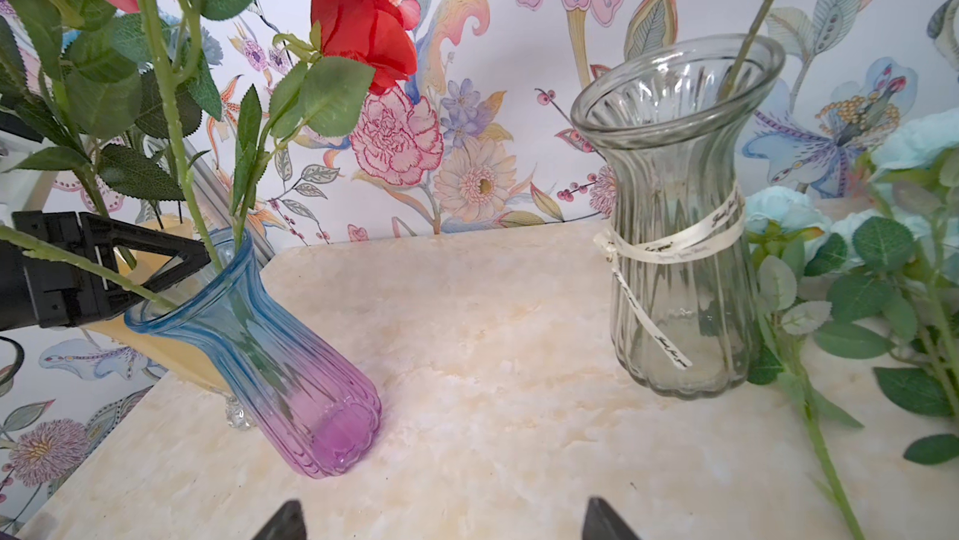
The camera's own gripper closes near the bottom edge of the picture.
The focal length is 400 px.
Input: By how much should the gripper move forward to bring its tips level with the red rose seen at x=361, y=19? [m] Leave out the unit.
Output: 0.216
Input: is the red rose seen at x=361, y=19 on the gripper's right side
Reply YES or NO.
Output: NO.
